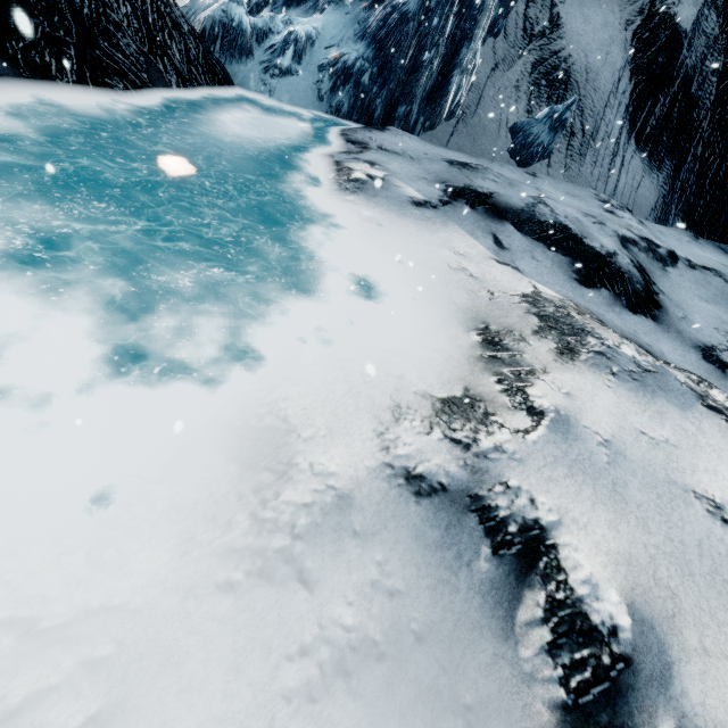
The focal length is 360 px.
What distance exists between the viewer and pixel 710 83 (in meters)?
12.8

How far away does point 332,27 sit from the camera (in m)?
10.5

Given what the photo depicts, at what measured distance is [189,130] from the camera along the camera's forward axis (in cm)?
685

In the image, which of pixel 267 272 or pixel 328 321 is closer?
pixel 328 321

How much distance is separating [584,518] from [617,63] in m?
16.9

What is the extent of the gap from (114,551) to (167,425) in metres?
0.85

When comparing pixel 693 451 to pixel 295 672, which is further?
pixel 693 451

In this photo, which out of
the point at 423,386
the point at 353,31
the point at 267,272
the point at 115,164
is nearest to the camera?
the point at 423,386

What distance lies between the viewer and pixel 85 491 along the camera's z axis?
2188mm

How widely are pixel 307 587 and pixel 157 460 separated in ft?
4.18

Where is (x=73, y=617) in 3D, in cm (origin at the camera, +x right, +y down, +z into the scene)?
(-141, 123, 177)

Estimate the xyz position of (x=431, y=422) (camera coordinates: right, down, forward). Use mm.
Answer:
(583, 504, 3133)

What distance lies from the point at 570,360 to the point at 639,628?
2668 mm

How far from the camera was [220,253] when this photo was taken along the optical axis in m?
4.44

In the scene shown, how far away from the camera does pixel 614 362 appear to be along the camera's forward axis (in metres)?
4.27

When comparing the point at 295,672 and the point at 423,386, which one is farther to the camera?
the point at 423,386

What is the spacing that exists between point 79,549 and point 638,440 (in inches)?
174

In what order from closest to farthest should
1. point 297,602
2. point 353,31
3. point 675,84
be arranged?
point 297,602
point 353,31
point 675,84

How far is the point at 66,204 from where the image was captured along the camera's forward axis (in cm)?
417

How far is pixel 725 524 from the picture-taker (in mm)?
2977

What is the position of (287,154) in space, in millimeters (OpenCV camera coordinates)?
(-1544, -4221, 7320)

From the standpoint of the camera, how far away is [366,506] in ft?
8.03

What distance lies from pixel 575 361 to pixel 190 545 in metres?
4.18
